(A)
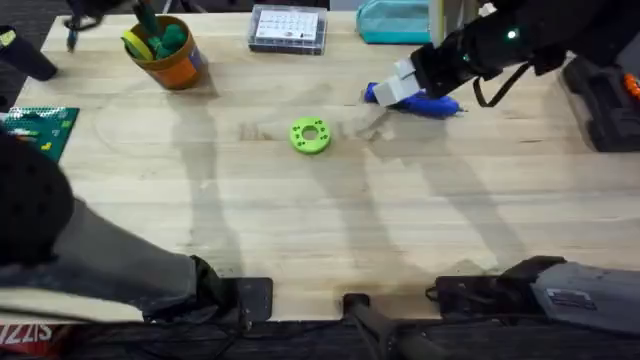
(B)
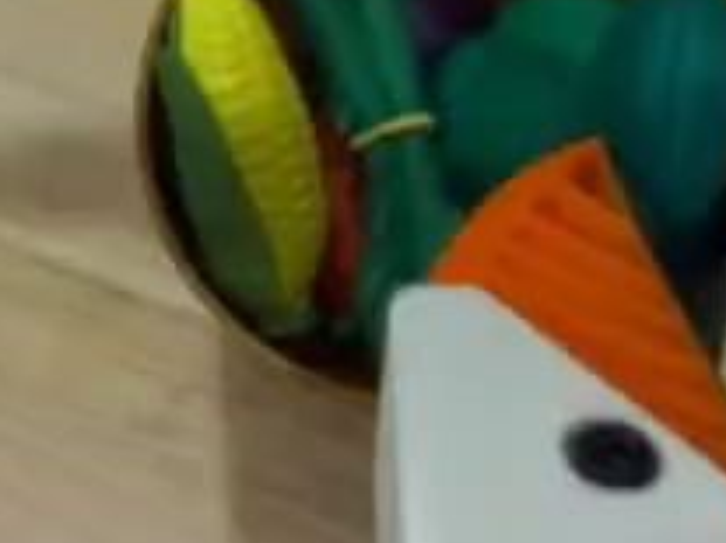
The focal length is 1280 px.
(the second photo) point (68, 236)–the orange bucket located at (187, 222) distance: 9 centimeters
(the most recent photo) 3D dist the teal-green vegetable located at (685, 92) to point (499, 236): 4 centimeters
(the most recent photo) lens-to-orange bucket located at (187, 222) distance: 30 centimeters
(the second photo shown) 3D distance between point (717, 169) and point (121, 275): 24 centimeters
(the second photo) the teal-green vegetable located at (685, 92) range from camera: 17 centimeters
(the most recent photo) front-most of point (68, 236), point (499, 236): point (499, 236)
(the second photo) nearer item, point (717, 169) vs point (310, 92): point (717, 169)
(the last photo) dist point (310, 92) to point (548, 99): 7 centimeters
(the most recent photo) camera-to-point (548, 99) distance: 30 centimeters
